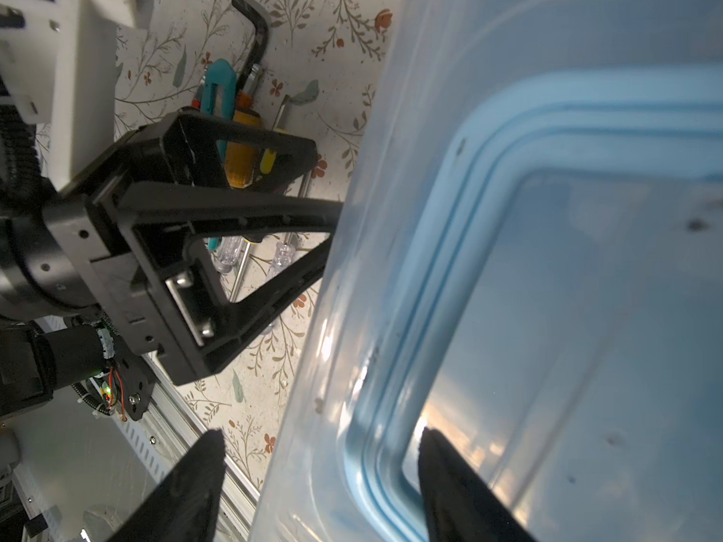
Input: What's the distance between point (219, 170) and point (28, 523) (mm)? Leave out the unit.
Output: 819
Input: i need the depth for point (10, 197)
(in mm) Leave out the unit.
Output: 98
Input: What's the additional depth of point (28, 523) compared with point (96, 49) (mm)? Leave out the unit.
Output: 440
